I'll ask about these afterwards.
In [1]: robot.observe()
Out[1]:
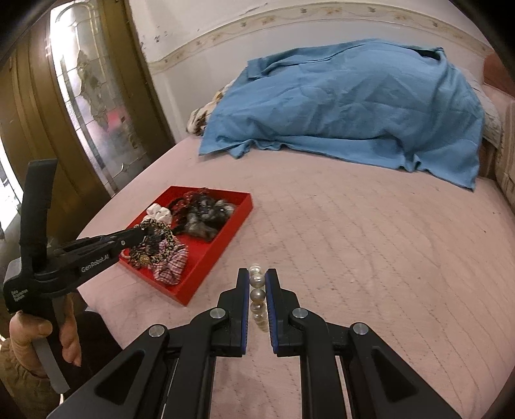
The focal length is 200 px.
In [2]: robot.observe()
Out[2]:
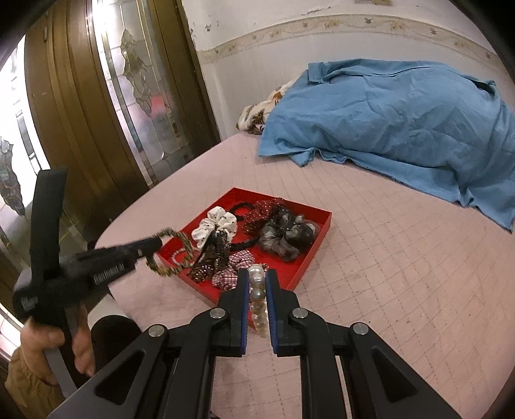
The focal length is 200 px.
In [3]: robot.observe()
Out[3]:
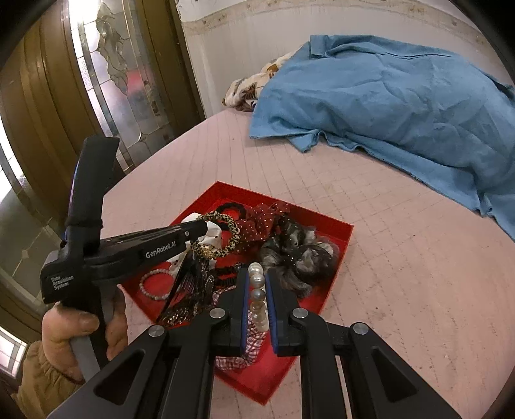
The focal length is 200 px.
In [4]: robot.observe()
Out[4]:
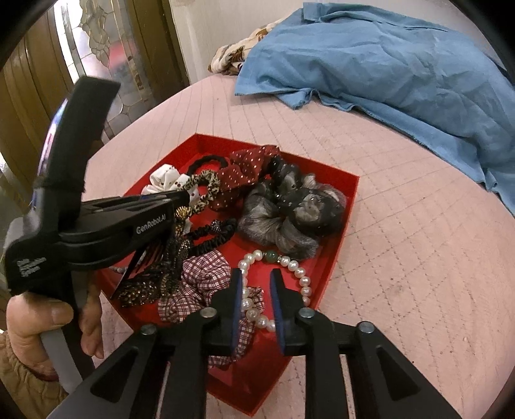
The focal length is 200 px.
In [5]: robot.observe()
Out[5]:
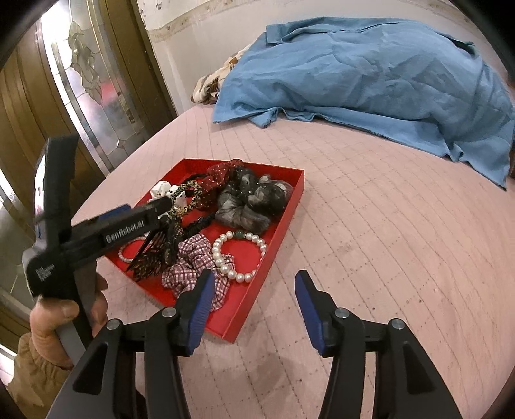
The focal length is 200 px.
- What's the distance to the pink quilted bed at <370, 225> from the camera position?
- 22.7 cm from the camera.
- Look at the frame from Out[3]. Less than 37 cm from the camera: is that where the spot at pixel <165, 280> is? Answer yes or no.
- yes
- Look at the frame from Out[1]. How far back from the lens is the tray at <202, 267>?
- It's 28.2 cm away.
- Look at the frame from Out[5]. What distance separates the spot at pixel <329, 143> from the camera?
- Looks like 37.2 cm.
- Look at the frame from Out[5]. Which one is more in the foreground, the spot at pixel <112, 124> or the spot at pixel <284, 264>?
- The spot at pixel <284, 264>, by the look of it.
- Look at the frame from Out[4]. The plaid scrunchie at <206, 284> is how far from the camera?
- I'd estimate 14.0 cm.
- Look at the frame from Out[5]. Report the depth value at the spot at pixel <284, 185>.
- Looks like 24.9 cm.
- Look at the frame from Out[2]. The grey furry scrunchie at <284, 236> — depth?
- Looks like 29.8 cm.
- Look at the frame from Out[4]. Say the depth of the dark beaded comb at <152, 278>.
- Close to 13.8 cm.
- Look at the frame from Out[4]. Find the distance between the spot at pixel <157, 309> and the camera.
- 15.2 cm, roughly.
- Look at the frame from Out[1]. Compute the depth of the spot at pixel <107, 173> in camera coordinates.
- About 87.2 cm from the camera.
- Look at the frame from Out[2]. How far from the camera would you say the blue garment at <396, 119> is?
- About 38.2 cm.
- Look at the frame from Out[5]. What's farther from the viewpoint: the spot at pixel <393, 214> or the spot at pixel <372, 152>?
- The farther one is the spot at pixel <372, 152>.
